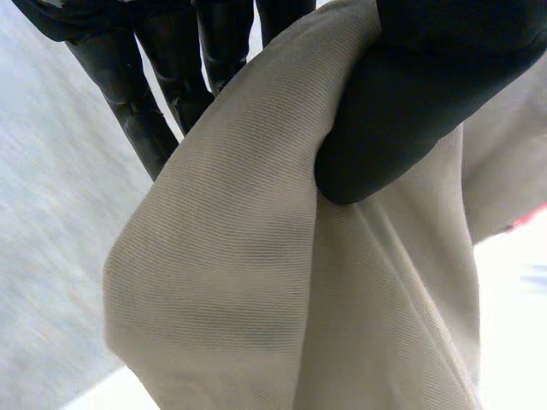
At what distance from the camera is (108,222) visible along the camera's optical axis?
1.779ft

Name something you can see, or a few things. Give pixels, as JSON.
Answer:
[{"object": "tan cloth", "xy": [274, 283]}]

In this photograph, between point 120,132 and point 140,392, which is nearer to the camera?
point 140,392

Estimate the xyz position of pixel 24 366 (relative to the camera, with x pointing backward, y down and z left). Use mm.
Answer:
(-478, 227, 359)

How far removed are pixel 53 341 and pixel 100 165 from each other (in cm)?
27.6

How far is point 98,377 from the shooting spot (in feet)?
1.72

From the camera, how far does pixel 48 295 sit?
496mm

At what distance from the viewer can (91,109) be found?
536 millimetres

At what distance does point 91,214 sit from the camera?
0.53 metres

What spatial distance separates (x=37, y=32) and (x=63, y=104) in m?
0.11

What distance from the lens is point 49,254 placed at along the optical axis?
49.9cm

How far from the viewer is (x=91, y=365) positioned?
52.1cm

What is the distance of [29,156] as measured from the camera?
49.1 cm

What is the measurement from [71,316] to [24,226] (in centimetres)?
15.1

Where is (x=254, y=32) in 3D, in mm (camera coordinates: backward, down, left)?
(-696, -367, 42)

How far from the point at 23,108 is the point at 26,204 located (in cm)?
14.3
